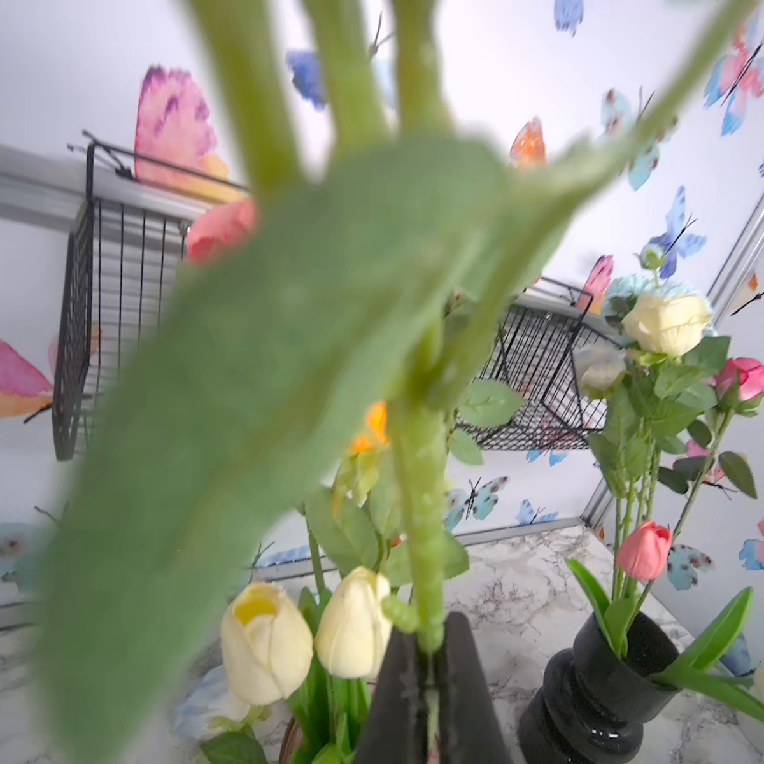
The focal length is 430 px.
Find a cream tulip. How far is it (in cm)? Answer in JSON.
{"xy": [265, 629], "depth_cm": 16.7}
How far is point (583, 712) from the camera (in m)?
0.423
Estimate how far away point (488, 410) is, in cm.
27.6
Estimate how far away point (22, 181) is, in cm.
28.5
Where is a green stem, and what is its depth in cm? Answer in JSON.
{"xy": [268, 144], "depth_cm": 5.0}
